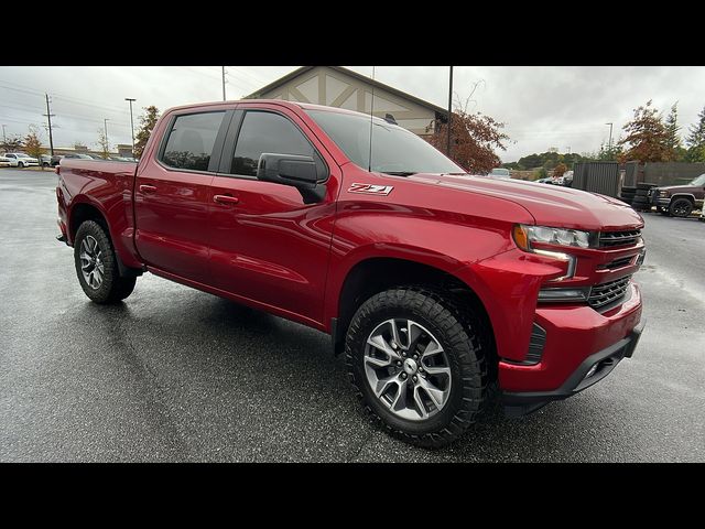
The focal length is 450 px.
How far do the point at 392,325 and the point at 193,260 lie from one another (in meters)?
1.84

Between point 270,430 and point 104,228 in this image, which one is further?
point 104,228

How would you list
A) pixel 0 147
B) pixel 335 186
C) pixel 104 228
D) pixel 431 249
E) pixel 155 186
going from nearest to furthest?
pixel 431 249 → pixel 335 186 → pixel 155 186 → pixel 104 228 → pixel 0 147

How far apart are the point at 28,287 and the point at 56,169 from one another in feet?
4.73

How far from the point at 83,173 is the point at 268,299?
9.13ft

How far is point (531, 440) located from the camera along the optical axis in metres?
2.56

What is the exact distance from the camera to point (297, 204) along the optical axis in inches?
112

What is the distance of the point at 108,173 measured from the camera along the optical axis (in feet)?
13.8

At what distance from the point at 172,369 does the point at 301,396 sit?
3.38 ft

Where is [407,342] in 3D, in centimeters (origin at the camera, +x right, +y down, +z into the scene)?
(30, 43, 247)

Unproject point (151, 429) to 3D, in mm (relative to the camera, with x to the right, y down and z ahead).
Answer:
(-1119, 917, 2508)

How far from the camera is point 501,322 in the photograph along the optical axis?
2137 mm

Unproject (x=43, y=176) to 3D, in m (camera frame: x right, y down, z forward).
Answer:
(-23.77, -6.74, 34.66)

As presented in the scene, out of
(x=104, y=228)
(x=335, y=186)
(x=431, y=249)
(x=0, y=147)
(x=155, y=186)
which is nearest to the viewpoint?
(x=431, y=249)

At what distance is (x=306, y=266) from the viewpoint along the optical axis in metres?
2.83

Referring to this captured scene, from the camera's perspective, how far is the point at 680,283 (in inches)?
251

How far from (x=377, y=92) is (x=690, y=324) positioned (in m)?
30.3

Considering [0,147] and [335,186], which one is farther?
[0,147]

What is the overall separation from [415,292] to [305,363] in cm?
142

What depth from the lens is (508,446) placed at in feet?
8.18

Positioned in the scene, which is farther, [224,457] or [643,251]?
[643,251]

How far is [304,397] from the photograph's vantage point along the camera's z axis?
2.96 metres

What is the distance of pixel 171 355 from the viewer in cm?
353
